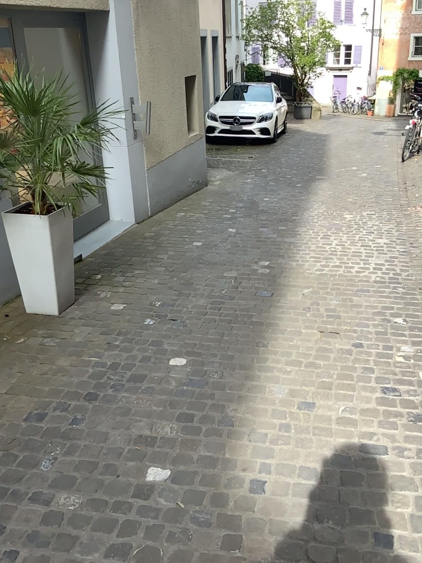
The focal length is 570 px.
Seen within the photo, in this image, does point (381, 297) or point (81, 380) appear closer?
point (81, 380)

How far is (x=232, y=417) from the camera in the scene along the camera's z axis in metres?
2.68

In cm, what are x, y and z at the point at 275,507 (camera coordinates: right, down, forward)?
(24, 84, 213)

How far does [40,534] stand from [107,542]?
9.5 inches

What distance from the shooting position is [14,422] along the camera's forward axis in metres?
2.67

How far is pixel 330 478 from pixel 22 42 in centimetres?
385

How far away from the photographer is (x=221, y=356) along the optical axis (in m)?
3.25

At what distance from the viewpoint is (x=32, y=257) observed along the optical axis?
3.68 metres

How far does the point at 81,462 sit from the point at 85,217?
9.69ft

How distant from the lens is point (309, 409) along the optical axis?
8.95 ft

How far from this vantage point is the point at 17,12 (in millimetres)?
4321

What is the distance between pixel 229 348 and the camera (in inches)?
131

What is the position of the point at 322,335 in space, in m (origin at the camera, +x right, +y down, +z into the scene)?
(0.68, 0.33, 3.47)

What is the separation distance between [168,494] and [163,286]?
2189 mm

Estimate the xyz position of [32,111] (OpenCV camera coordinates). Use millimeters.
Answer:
(-1035, -990, 3300)

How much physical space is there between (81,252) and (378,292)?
248cm

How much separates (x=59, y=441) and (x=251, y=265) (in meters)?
2.48

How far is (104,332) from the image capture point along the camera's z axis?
3553 mm

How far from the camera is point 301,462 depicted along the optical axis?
2366mm

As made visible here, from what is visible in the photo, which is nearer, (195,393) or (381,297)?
(195,393)
